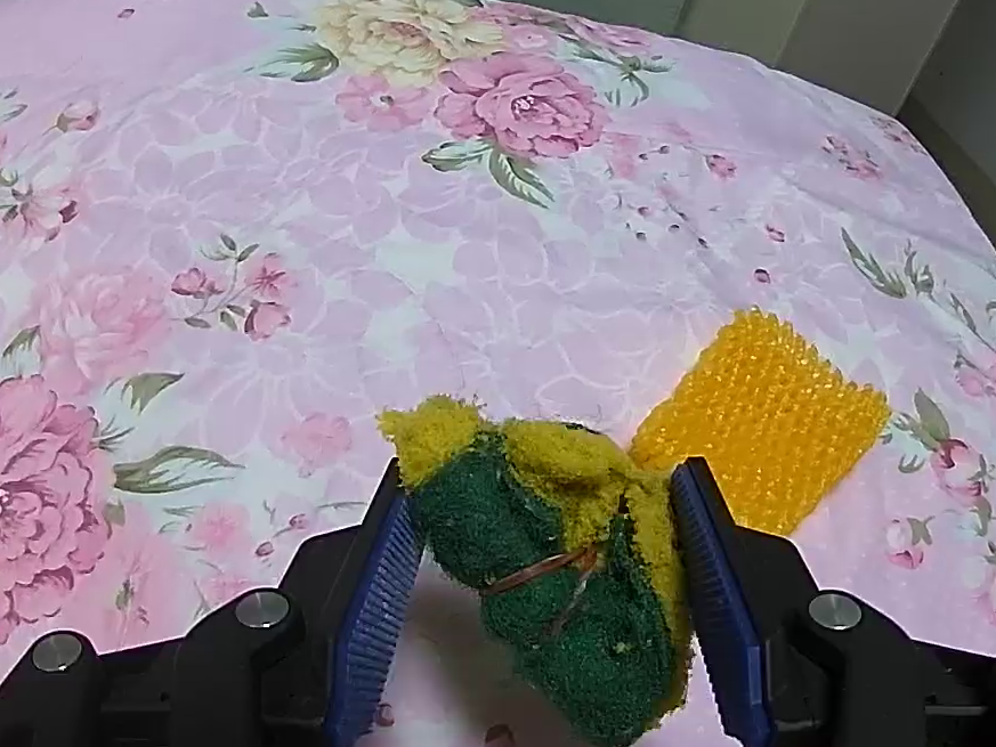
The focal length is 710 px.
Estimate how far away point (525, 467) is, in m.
0.112
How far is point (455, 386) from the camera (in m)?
0.214
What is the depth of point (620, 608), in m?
0.102
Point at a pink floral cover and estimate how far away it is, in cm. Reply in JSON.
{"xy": [70, 329], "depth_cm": 18.5}
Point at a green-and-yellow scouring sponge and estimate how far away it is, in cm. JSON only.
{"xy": [539, 514], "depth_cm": 10.9}
